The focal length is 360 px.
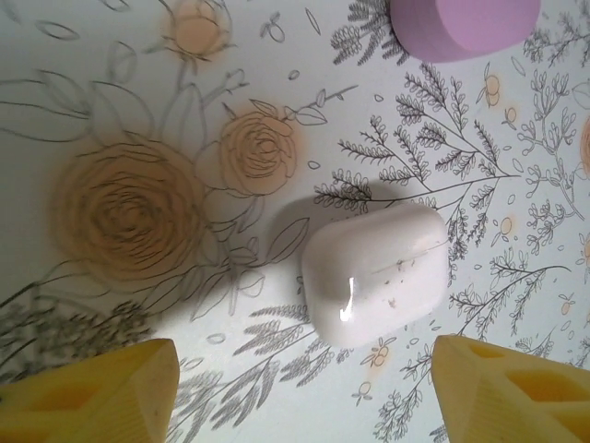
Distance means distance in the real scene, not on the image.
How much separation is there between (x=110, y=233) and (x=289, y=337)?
0.07m

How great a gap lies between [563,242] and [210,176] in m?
0.21

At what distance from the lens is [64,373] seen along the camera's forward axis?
70 mm

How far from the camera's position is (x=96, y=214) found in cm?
9.5

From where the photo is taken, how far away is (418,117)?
14.5 centimetres

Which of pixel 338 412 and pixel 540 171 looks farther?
pixel 540 171

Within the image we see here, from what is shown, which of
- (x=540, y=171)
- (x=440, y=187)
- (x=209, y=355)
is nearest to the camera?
(x=209, y=355)

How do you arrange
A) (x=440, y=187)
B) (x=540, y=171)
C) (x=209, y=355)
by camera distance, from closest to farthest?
(x=209, y=355) → (x=440, y=187) → (x=540, y=171)

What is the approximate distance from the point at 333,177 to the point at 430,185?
0.05 meters

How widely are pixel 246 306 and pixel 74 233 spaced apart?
5.5cm

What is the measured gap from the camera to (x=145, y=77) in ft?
0.32

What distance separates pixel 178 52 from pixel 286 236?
6.4 cm

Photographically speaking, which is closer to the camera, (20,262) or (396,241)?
(20,262)

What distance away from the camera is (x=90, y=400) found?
0.197ft

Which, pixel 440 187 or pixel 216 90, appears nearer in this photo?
pixel 216 90

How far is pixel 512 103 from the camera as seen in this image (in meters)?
0.17

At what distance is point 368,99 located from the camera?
0.13 meters

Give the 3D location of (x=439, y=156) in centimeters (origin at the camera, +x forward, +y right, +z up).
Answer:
(15.3, 6.0, 2.8)

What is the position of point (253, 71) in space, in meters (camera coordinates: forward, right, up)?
(0.110, -0.014, 0.046)

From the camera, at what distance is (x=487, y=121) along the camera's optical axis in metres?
0.17

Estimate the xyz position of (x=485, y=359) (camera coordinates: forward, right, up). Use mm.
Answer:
(73, 39, -28)

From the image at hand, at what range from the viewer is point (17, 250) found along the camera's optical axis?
0.287 feet

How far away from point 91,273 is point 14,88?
0.05 metres
